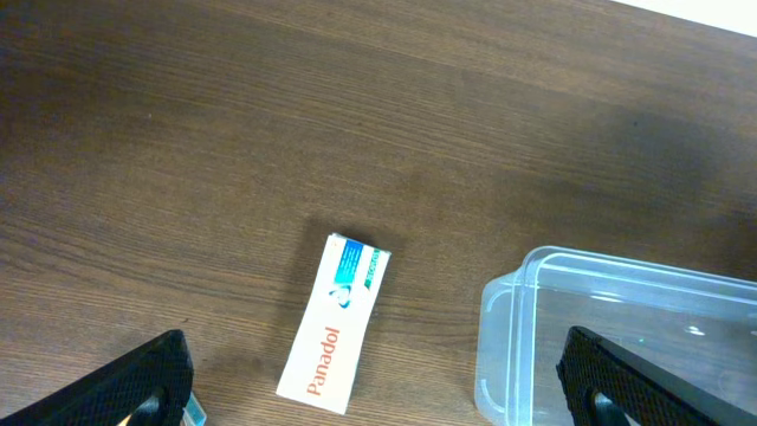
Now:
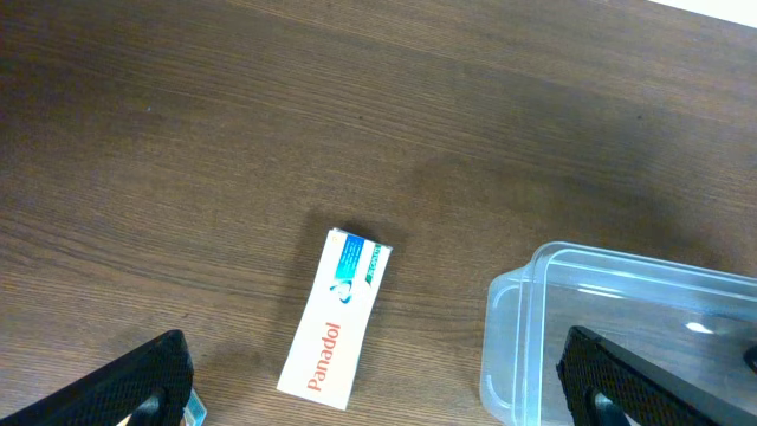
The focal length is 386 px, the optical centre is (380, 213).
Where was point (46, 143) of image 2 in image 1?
[48, 150]
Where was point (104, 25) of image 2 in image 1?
[106, 33]
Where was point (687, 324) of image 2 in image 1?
[684, 328]
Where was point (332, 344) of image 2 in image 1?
[332, 349]
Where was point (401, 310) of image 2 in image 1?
[400, 315]
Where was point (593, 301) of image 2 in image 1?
[588, 304]
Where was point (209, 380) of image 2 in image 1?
[209, 385]
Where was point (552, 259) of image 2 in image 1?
[543, 263]
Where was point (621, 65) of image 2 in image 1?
[617, 72]
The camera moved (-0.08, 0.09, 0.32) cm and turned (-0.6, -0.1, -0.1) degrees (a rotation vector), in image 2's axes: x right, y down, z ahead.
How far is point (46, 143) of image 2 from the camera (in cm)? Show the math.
Match in image 1: (48, 150)
Lens distortion: small
Without the rotation = (48, 150) rotated by (0.6, 0.1, 0.1) degrees = (49, 145)
Parallax in x = 49 - 46 = 3 px, too small to triangulate
Depth by eye: about 31.4 cm
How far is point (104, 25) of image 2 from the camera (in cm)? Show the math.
Match in image 1: (106, 33)
Lens distortion: small
Without the rotation = (106, 33) rotated by (0.6, 0.1, 0.1) degrees = (106, 28)
Parallax in y = 28 - 25 = 3 px, too small to triangulate
Depth by eye: about 35.1 cm
